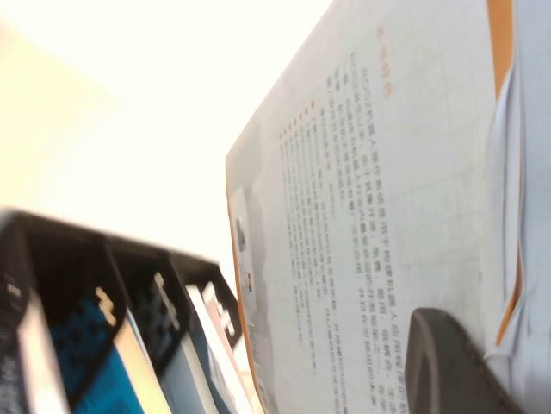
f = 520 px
Q: distance camera the surface at (534, 312)
Tell me briefly.
A: Approximately 9.3 centimeters.
Q: distance camera the surface at (539, 345)
Tell me briefly.
A: Approximately 9.6 centimeters.
Q: distance camera the surface at (523, 387)
Tell me briefly.
A: Approximately 10.1 centimeters.
